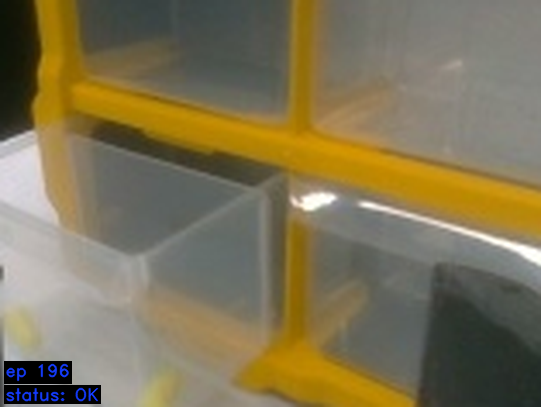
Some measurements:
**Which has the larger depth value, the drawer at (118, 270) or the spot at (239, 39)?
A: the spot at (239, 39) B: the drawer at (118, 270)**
A

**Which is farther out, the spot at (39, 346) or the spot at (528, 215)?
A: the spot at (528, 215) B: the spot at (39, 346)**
B

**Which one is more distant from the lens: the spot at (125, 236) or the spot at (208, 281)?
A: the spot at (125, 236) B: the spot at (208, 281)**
A

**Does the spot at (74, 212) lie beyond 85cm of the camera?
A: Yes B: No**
B

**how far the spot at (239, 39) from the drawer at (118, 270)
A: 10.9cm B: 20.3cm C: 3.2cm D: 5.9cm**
A

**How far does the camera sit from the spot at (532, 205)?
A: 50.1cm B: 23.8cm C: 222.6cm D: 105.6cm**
B

